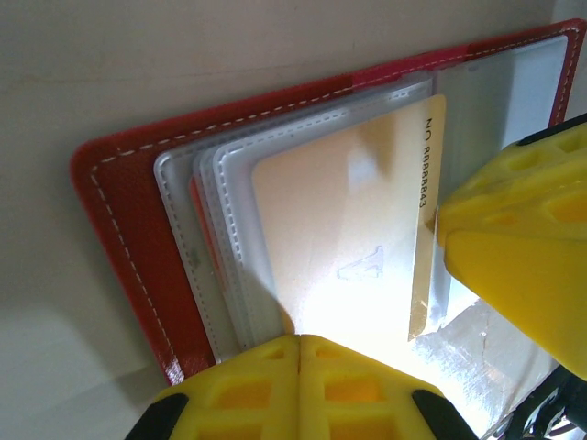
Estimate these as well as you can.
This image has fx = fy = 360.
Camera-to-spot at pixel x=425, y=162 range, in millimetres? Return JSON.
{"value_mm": 98}
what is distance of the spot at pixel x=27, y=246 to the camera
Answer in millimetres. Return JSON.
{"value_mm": 61}
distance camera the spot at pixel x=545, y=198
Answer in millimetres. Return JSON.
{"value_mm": 83}
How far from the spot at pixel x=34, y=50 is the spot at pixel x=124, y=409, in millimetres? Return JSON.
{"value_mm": 76}
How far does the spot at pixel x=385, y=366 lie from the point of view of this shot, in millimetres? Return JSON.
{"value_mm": 73}
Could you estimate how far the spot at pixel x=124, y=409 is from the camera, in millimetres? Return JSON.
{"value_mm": 84}
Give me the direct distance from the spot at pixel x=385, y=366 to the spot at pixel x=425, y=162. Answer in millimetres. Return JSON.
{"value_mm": 55}
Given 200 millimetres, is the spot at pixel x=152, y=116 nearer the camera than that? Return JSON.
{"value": true}
